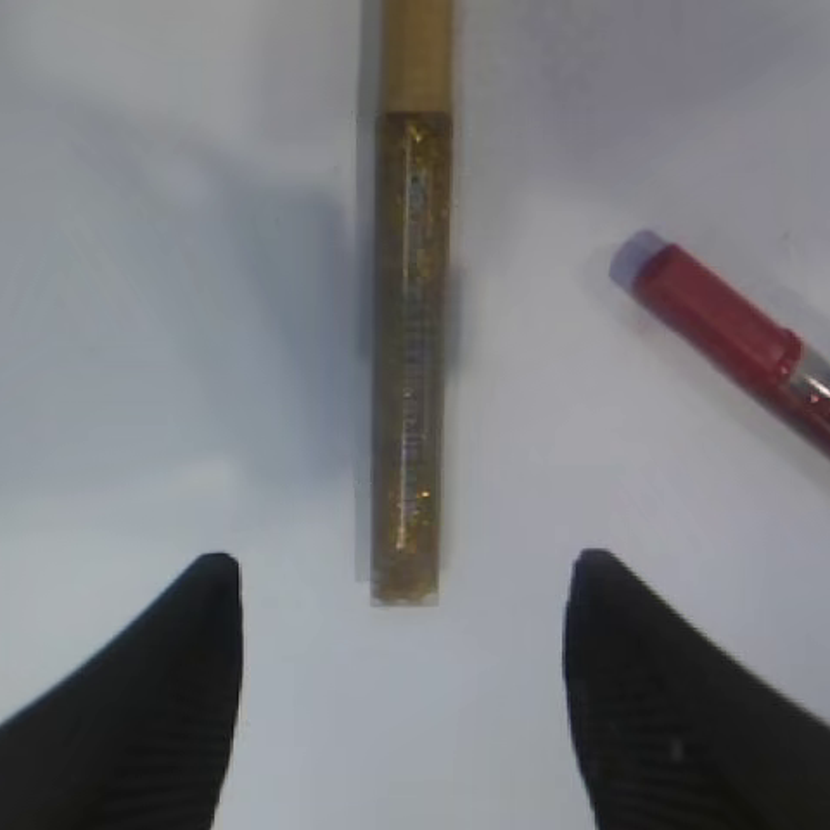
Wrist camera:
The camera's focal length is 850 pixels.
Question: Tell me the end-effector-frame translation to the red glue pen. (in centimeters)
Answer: 7 cm right, 2 cm up and 5 cm forward

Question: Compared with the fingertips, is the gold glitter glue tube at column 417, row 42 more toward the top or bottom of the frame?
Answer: top

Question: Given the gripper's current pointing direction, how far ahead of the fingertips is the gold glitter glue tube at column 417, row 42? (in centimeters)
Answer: 5 cm

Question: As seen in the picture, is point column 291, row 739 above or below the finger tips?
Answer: below

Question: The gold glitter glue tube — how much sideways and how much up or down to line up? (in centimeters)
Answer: 0 cm right and 8 cm up

